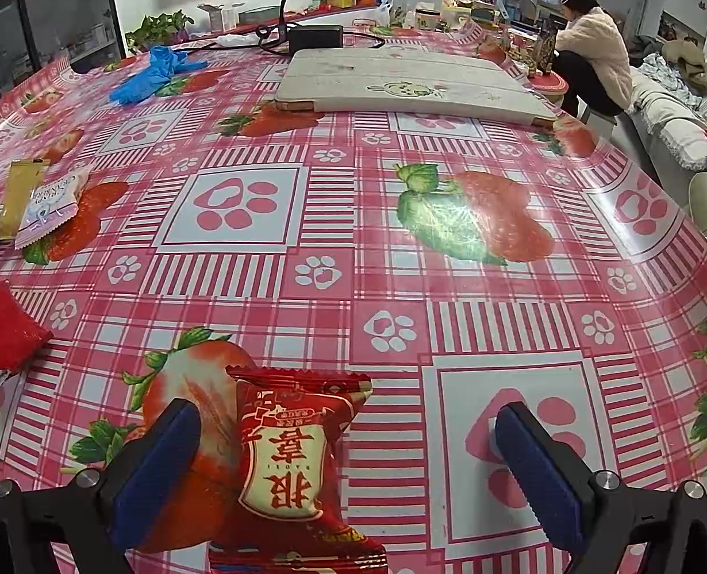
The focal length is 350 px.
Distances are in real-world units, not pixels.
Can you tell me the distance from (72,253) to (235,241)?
107 mm

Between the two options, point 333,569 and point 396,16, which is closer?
point 333,569

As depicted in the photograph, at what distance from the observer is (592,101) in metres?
1.332

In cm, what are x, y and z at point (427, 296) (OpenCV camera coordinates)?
(3.0, 0.4, 14.4)

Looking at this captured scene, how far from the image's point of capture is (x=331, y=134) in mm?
230

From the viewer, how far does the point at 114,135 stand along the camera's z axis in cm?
25.3

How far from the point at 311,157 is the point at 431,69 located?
0.210 m

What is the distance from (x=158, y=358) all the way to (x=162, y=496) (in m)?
0.063

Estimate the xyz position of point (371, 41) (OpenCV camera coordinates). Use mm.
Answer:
(28, -365, 435)

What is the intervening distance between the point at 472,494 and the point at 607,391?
2.85 inches

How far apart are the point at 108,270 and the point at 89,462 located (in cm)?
9.6

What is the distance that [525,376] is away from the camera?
4.74 inches

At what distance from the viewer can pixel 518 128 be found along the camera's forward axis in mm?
255

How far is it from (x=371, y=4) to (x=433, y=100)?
3599 mm

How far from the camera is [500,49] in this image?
1.238 feet

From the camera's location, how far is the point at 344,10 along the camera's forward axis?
2393 millimetres

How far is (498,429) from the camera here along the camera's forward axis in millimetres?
104

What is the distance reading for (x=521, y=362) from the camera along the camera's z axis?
0.407 ft

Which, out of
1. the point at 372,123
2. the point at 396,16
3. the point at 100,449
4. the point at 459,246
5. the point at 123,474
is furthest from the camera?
the point at 396,16

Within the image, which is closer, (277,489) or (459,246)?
(277,489)

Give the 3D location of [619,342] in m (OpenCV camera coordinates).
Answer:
(0.121, 0.024, 0.127)

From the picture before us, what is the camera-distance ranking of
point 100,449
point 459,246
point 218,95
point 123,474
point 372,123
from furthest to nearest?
point 218,95
point 372,123
point 459,246
point 100,449
point 123,474

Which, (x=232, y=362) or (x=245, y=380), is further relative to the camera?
(x=232, y=362)
